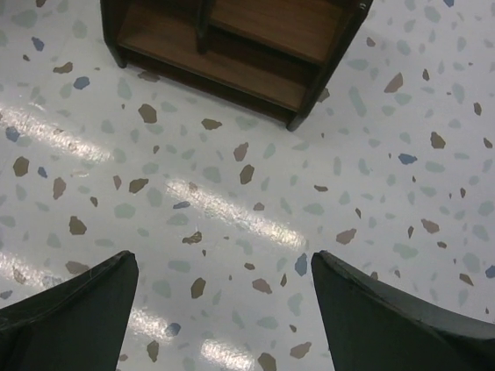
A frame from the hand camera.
<question>Would the gripper still be short of the brown organiser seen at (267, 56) after advancing 8.9 centimeters in the direction it points? Format: JSON</question>
<answer>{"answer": true}</answer>
<question>Give the lateral move that would center the gripper on the brown organiser. Use centimetres. Format: JSON Count right as positive.</question>
<answer>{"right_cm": 3.7}</answer>
